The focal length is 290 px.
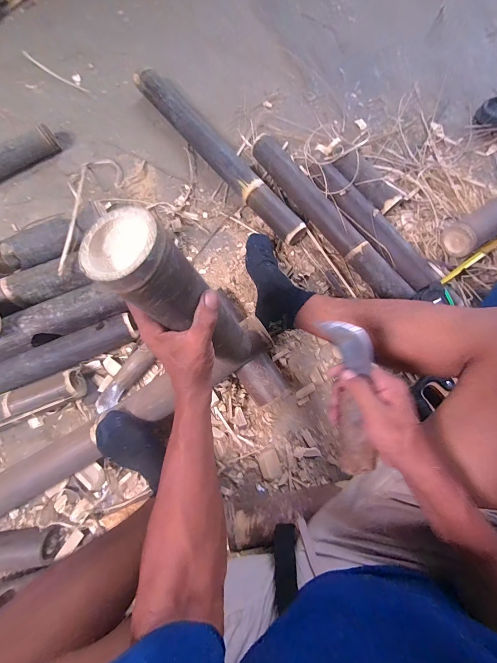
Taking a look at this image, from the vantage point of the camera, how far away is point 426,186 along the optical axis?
2.288 ft

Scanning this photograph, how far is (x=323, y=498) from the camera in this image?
59.7cm

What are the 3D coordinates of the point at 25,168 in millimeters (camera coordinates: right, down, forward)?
(-579, -425, 749)

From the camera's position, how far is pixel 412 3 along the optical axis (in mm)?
840

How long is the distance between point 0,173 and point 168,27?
2.103ft

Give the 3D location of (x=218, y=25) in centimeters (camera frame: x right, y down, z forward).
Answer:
(-8.9, -89.8, 84.7)

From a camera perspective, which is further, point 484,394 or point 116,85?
point 116,85

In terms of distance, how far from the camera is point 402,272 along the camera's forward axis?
2.103ft

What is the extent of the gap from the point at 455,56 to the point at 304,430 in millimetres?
1105

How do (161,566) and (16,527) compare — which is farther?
(16,527)

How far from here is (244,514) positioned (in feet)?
1.779

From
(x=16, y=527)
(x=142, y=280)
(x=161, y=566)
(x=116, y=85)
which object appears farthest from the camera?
(x=116, y=85)

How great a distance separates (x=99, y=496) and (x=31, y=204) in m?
0.719

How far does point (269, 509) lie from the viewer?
1.775 feet

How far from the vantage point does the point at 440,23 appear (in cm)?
82.0

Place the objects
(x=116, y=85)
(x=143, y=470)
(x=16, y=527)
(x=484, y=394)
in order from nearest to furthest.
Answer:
(x=484, y=394)
(x=143, y=470)
(x=16, y=527)
(x=116, y=85)

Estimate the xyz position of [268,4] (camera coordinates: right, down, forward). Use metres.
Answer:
(0.059, -0.970, 0.856)

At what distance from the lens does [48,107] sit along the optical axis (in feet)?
2.599

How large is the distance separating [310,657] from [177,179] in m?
0.890

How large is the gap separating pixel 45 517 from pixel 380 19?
1.520 meters

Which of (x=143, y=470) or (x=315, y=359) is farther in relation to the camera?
(x=315, y=359)

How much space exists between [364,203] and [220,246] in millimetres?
349

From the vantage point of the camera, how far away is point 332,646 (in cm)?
30.5
